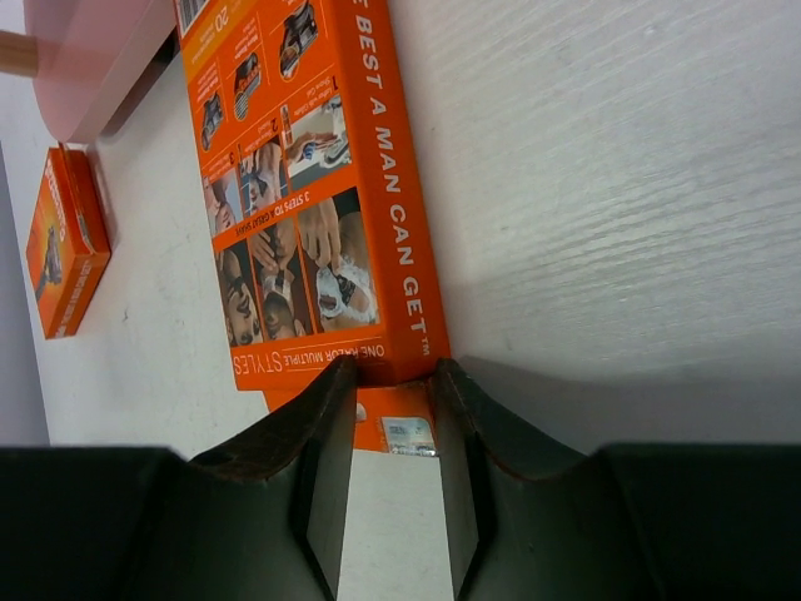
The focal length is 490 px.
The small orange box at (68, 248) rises 2.6 centimetres from the work surface.
